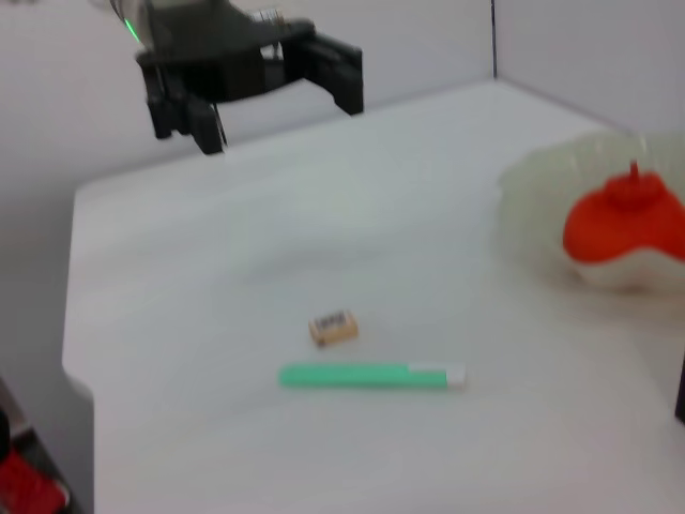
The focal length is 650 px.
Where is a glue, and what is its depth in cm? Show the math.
Position in the image: (369, 375)
Edge pixels: (279, 374), (465, 376)
Size in pixels = √((465 − 279)² + (376 − 374)²) = 186 px
True size ≈ 12.5 cm
Distance from the camera = focal length × true size ÷ size in pixels = 650 × 12.5 ÷ 186 = 43.7 cm
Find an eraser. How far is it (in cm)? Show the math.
Position in the image: (333, 327)
Edge pixels: (310, 336), (357, 321)
Size in pixels = √((357 − 310)² + (336 − 321)²) = 49 px
True size ≈ 3.6 cm
Distance from the camera = focal length × true size ÷ size in pixels = 650 × 3.6 ÷ 49 = 47.8 cm
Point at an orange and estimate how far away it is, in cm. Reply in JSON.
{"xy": [626, 220], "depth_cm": 45.9}
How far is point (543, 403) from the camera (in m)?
0.39
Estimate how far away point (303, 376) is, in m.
0.44
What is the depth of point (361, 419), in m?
0.40
